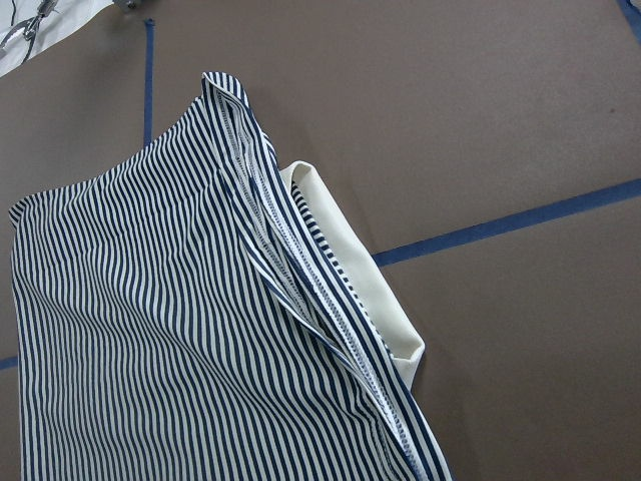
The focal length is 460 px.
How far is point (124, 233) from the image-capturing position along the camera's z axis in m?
0.416

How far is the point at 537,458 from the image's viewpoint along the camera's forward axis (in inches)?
9.39

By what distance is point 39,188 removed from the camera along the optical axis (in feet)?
1.653

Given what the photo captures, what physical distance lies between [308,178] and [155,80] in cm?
24.6

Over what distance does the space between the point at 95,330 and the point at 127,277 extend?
0.054 meters

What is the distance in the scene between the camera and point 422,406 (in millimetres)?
272

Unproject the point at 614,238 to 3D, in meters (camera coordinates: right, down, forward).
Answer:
(0.162, 0.000, 0.256)

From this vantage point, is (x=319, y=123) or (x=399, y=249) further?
(x=319, y=123)

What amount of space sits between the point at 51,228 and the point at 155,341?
18.3 cm

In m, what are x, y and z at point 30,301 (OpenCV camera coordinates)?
(-0.277, 0.059, 0.440)

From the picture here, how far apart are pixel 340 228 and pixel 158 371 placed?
176 mm

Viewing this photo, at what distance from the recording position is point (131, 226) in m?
0.414

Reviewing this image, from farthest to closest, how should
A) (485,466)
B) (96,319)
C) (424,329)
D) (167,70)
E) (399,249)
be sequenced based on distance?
1. (167,70)
2. (96,319)
3. (399,249)
4. (424,329)
5. (485,466)

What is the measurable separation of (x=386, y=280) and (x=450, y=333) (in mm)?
54

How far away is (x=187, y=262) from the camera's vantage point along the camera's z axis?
373 mm

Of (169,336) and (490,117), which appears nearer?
(490,117)

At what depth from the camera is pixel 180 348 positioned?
1.138 ft

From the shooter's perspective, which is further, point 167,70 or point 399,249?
point 167,70

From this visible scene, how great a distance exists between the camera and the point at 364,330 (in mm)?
283

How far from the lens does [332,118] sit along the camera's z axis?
369 millimetres

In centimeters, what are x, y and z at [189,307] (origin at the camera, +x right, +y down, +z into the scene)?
(-10.2, 5.3, 35.9)

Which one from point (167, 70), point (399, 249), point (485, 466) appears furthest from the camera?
point (167, 70)

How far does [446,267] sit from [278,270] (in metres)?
0.113
